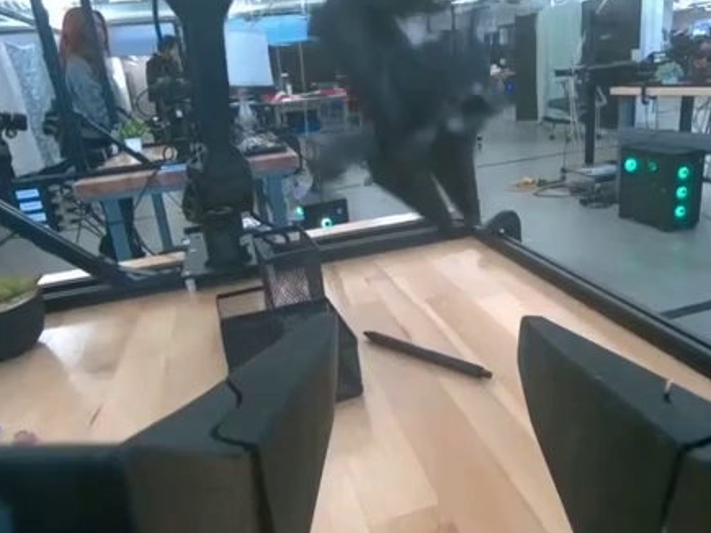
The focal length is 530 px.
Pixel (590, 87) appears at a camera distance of 3471 mm.
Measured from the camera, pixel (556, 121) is 4354 mm away.
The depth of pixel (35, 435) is 446 mm.
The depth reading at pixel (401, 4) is 375 mm.
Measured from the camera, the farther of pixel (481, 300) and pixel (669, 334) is pixel (481, 300).
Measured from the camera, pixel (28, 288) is 608 mm away.
